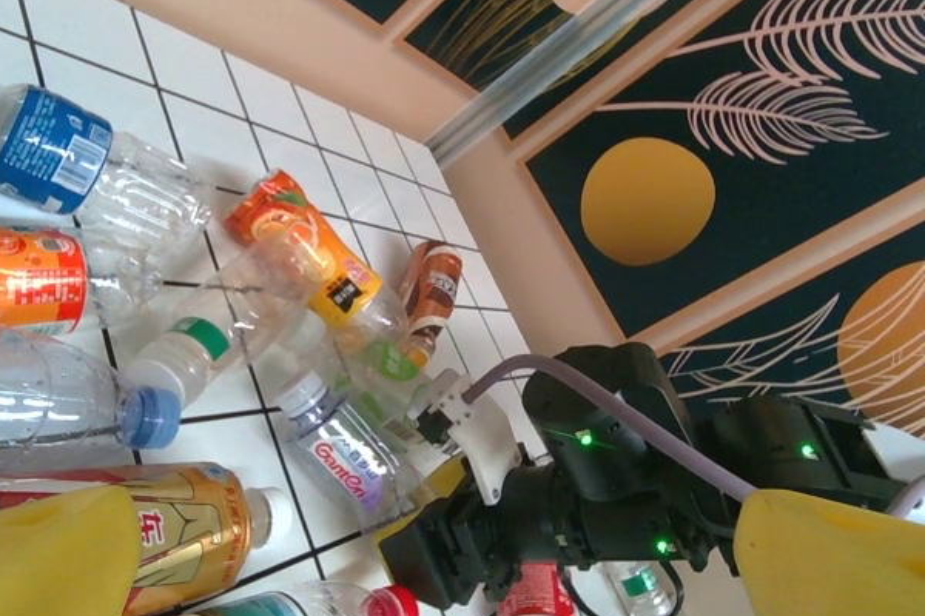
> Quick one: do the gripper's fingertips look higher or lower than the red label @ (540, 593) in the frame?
Higher
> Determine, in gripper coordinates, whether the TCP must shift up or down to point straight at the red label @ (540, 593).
down
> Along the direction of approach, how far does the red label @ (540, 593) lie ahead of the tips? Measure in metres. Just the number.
0.248
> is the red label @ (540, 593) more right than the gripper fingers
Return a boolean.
True
